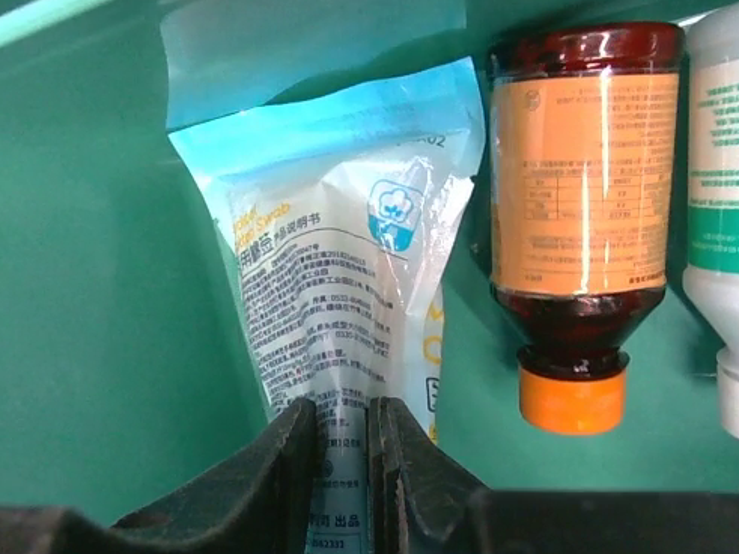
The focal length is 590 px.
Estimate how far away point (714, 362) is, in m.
0.172
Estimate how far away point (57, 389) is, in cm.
15.7
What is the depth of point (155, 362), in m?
0.188
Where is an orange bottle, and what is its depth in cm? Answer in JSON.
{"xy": [586, 95], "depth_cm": 12.7}
